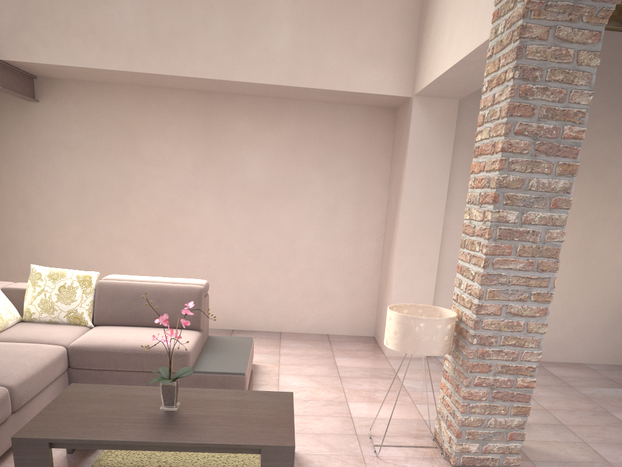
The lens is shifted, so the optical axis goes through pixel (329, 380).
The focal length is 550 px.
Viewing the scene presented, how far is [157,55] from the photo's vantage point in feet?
14.4

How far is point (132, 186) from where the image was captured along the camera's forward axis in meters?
5.30

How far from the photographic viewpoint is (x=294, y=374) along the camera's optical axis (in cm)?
453

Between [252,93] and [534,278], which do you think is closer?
[534,278]

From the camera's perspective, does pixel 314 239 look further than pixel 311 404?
Yes

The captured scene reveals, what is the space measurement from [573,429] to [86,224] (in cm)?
473

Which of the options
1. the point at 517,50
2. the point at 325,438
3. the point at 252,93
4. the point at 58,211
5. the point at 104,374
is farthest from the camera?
the point at 58,211

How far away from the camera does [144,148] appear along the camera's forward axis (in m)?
5.20

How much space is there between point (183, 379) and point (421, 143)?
9.27 ft

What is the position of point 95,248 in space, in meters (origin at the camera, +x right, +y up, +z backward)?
(-2.32, 1.31, -5.46)

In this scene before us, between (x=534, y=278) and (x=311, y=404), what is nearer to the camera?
(x=534, y=278)

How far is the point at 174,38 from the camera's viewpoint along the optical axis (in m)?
4.35

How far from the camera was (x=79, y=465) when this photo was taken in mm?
2845

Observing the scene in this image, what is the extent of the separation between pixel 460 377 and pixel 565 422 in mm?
1328

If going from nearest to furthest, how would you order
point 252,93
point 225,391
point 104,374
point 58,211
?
1. point 225,391
2. point 104,374
3. point 252,93
4. point 58,211

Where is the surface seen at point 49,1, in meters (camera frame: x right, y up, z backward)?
(-2.14, 2.90, -4.21)

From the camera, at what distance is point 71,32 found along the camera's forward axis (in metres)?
4.28

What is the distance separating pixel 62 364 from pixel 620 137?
4.90m

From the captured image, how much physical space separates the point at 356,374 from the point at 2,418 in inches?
105

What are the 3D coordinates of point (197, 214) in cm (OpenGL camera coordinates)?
(-130, 163, -543)

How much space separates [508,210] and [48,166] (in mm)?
4477

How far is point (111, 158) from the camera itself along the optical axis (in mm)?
5209

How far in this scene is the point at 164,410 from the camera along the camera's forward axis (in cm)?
271
